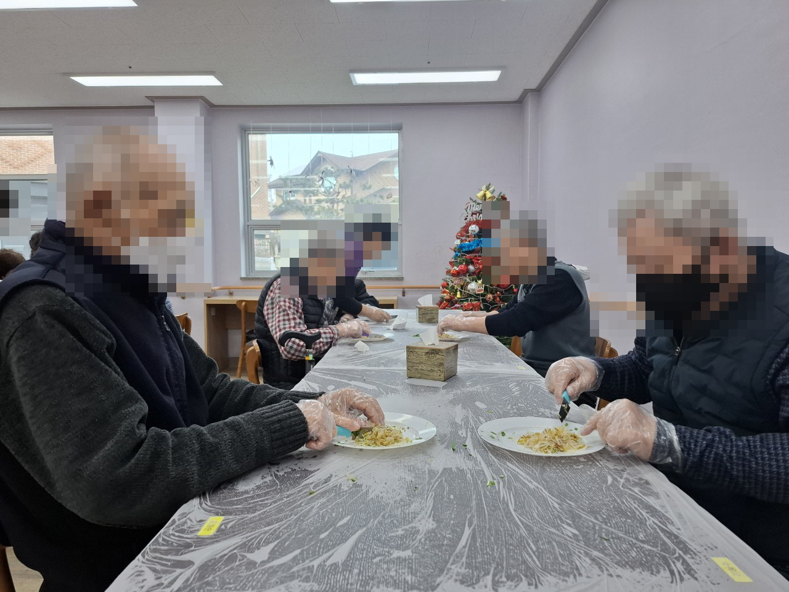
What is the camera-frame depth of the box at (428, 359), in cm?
146.4
